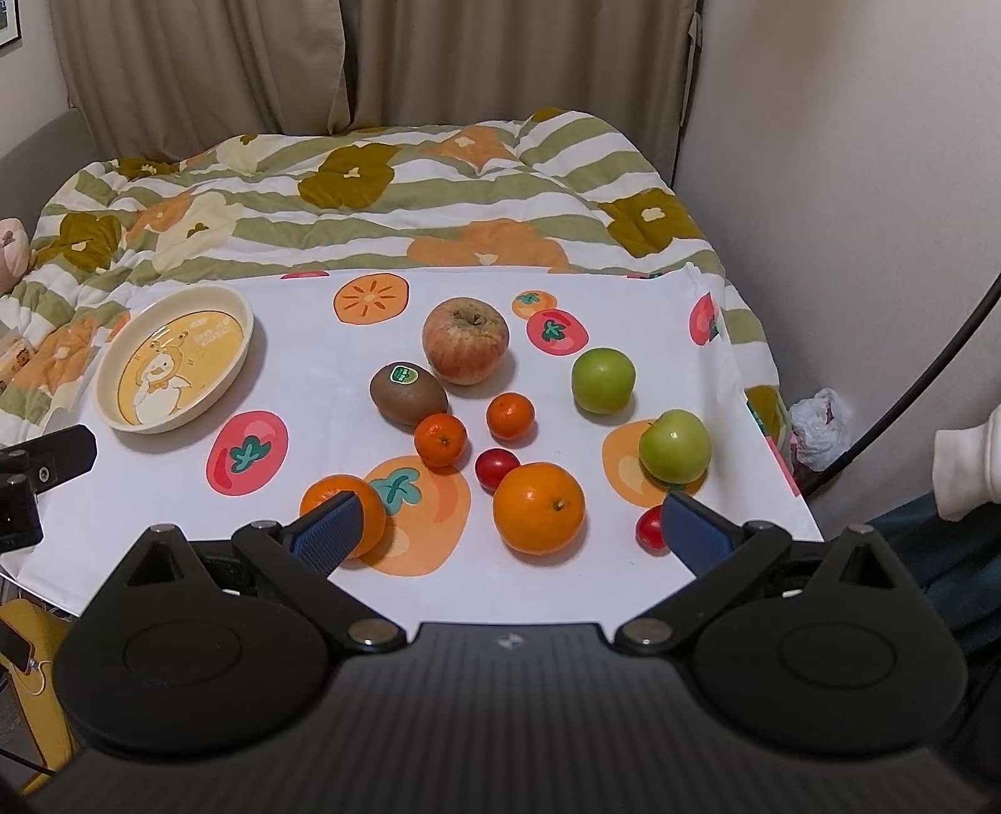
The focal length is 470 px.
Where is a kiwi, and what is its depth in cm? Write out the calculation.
Pixel: (408, 395)
Endpoints: (378, 409), (437, 379)
Span in pixels = √((437 - 378)² + (409 - 379)²) = 66 px
True span ≈ 5.2 cm
Depth = focal length × true span / span in pixels = 470 × 5.2 / 66 = 37.0 cm
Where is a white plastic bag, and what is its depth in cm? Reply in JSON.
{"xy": [820, 426], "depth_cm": 70.5}
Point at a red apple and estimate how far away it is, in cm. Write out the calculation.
Pixel: (465, 339)
Endpoints: (433, 370), (495, 309)
Span in pixels = √((495 - 433)² + (370 - 309)²) = 87 px
True span ≈ 7.1 cm
Depth = focal length × true span / span in pixels = 470 × 7.1 / 87 = 38.4 cm
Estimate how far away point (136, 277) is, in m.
0.788
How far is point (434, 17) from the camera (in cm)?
101.2
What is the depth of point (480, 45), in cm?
110.0
